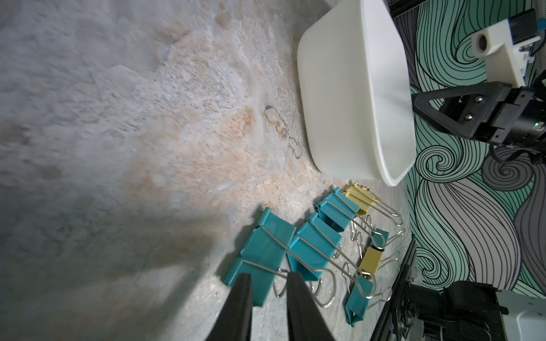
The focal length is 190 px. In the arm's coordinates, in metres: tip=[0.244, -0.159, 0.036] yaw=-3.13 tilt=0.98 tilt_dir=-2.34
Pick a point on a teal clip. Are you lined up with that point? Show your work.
Teal clip: at (266, 251)
Spot straight below the gripper: (236, 270)
Gap right in the image ≈ 0.015 m
Gap up in the image ≈ 0.010 m
Image right, in the arm's axes = (cos(yaw), sin(yaw)) = (cos(-3.13), sin(-3.13)) = (-1.000, -0.012)
Image up, in the arm's axes = (-sin(yaw), cos(yaw)) = (0.012, -1.000)
Move = gap right × image right + gap up × image up = 0.015 × (-1.000, -0.012) + 0.010 × (0.012, -1.000) = (-0.015, -0.010) m
New position = tip + move = (0.244, -0.159) + (-0.015, -0.010) = (0.229, -0.169) m
Length of the move = √((-0.015)² + (-0.010)²) = 0.018 m
Lined up (within 0.02 m)? 0.018 < 0.02, so yes
